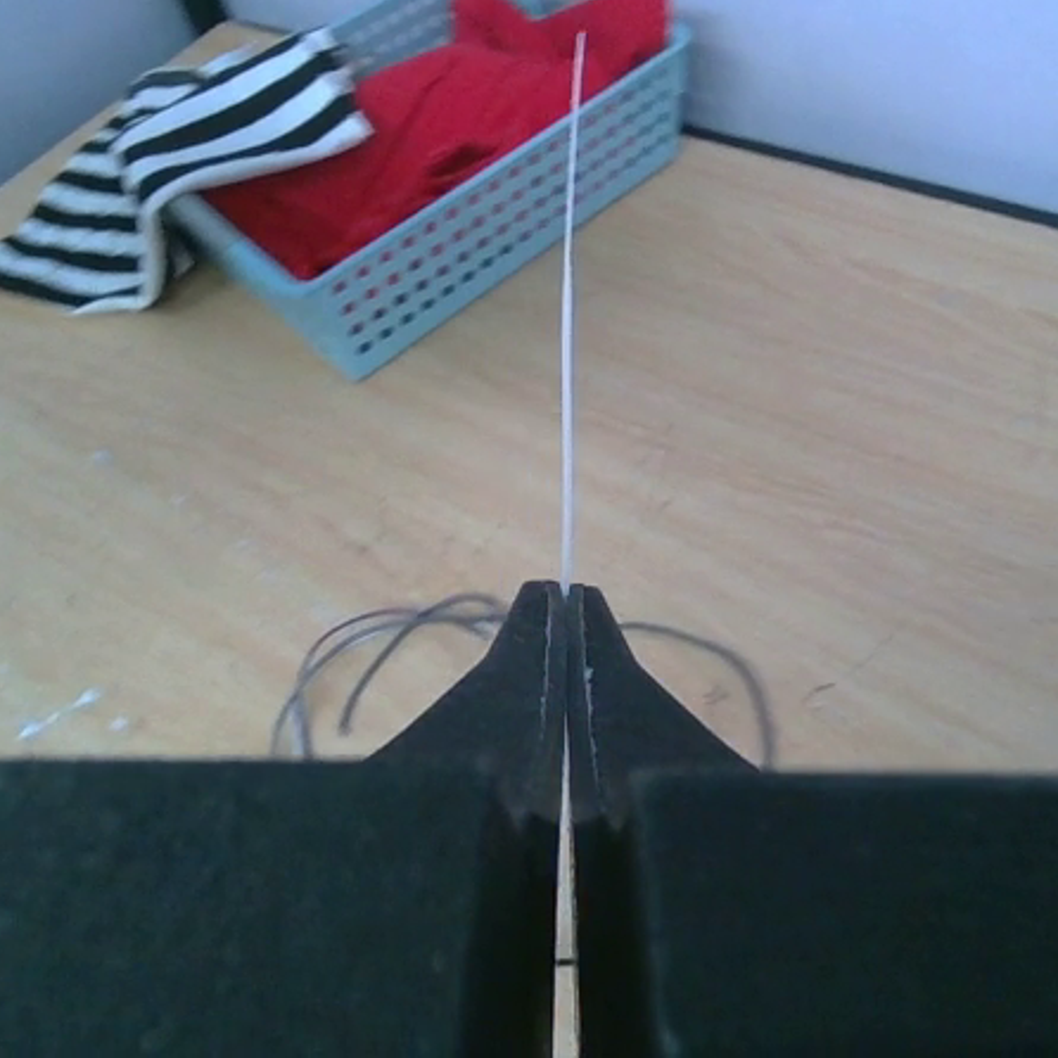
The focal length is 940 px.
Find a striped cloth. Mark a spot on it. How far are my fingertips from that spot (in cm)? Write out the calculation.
Where the fingertips would meet: at (558, 608), depth ≈ 14.9 cm
Striped cloth: at (233, 119), depth ≈ 56.8 cm
Forward = object depth - fingertip depth = 56.8 - 14.9 = 41.9 cm
Right of the fingertips ≈ -21.6 cm
Down from the fingertips ≈ -24.8 cm
Straight-line distance = sqrt(forward^2 + right^2 + down^2) = sqrt(41.9^2 + (-21.6)^2 + (-24.8)^2) = 53.3 cm
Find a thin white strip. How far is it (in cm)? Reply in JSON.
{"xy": [575, 107], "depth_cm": 52.7}
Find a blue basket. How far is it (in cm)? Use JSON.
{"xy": [394, 288], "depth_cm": 51.1}
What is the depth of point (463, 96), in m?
0.592
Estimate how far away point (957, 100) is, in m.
0.560
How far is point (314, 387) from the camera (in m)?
0.543
